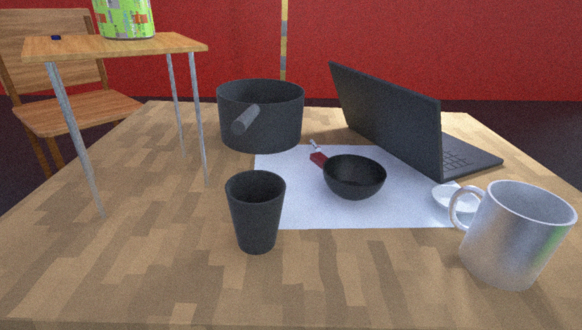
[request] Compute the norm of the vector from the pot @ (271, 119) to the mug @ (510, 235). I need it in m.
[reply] 0.431
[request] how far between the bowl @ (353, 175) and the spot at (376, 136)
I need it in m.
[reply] 0.170
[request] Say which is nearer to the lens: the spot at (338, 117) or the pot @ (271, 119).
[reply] pot @ (271, 119)
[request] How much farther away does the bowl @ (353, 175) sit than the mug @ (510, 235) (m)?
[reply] 0.222
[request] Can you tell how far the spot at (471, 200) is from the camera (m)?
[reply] 0.513
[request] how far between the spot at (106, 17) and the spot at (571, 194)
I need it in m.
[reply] 0.843
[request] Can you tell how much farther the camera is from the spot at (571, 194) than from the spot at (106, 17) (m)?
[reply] 0.163
